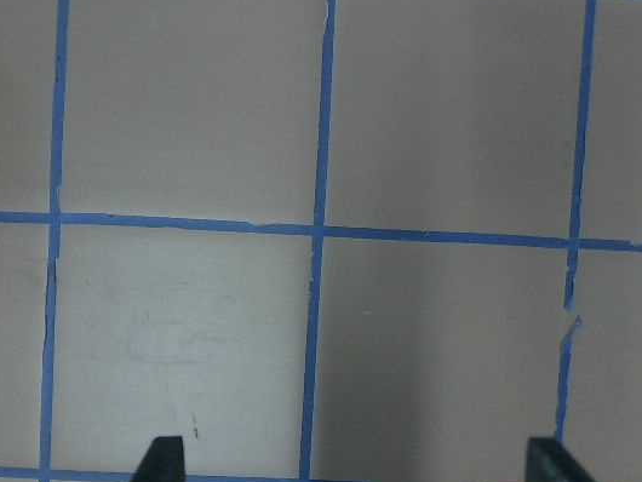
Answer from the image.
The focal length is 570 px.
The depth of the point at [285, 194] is 51.4 cm.
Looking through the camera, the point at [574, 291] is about 53.9 cm away.
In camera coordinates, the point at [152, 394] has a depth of 52.6 cm.
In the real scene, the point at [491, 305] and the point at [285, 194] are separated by 22.0 cm, point to point.
